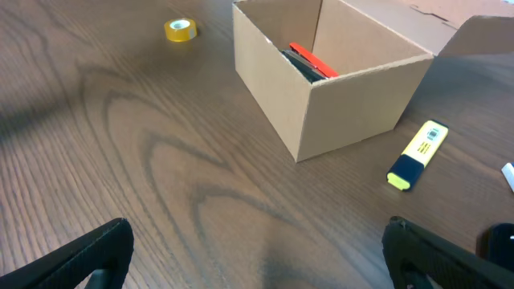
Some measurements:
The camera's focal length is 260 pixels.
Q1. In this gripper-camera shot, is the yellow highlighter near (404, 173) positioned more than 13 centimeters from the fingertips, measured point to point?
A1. Yes.

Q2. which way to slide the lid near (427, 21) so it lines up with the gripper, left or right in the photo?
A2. Left.

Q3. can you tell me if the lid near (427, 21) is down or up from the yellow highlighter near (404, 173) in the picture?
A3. Up.

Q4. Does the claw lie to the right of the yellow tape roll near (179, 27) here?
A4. Yes.

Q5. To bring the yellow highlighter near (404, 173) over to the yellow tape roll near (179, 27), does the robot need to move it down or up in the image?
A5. Up.

